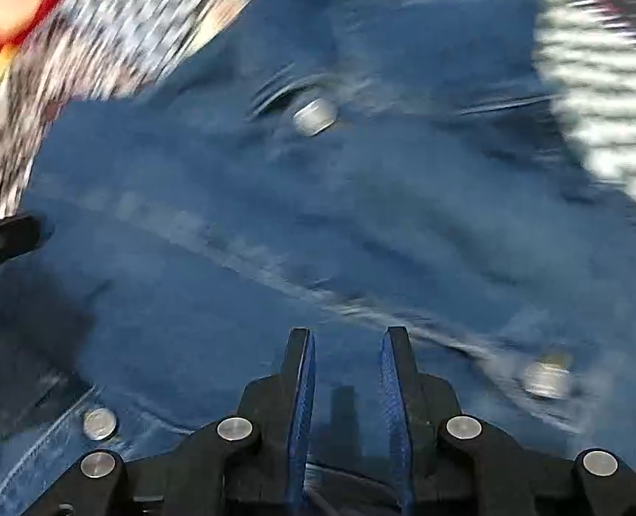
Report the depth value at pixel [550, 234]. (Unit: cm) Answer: 19.9 cm
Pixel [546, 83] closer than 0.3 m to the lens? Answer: Yes
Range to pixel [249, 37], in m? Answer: 0.254 m
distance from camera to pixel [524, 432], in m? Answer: 0.162 m
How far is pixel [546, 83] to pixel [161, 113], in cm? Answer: 24.5 cm
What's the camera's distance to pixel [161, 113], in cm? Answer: 29.1 cm
